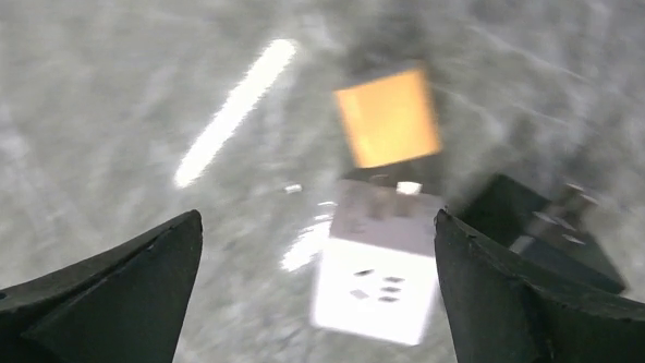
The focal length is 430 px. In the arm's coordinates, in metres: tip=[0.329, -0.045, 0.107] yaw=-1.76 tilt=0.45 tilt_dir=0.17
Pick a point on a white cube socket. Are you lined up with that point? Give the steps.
White cube socket: at (377, 283)
Spot straight below the gripper: (346, 143)
Offset right in the image ≈ 0.020 m
Offset up in the image ≈ -0.056 m
Image right, in the arm's axes = (cos(yaw), sin(yaw)) = (cos(-1.76), sin(-1.76)) = (-0.188, -0.982)
Image up, in the arm's axes = (-sin(yaw), cos(yaw)) = (0.982, -0.188)
Move = offset right · image right + offset up · image up = 0.020 · (-0.188, -0.982) + (-0.056) · (0.982, -0.188) = (-0.059, -0.009) m
Target = tip + move = (0.329, -0.045) + (-0.059, -0.009) = (0.270, -0.054) m
Length of the move = √((-0.059)² + (-0.009)²) = 0.060 m
Lined up (within 0.02 m)? 0.060 ≥ 0.02, so no
